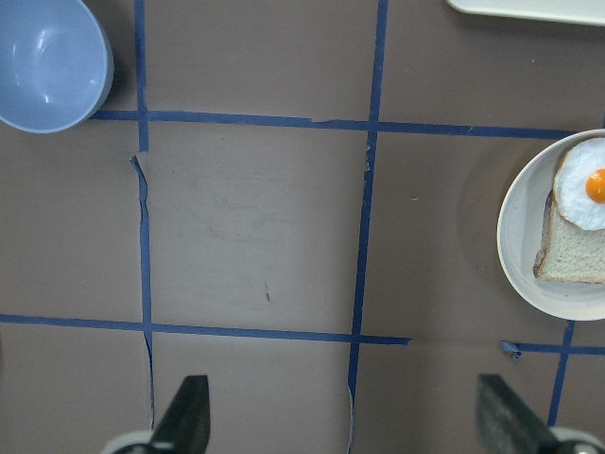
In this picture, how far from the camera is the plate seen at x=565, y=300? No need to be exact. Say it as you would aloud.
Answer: four hundred eighty-three millimetres
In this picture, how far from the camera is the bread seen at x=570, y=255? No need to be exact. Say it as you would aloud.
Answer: four hundred sixty-one millimetres
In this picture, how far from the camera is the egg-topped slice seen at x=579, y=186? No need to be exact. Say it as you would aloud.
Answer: four hundred thirty-six millimetres
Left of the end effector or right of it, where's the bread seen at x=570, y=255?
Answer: right
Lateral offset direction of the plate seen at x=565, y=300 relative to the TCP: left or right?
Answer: right
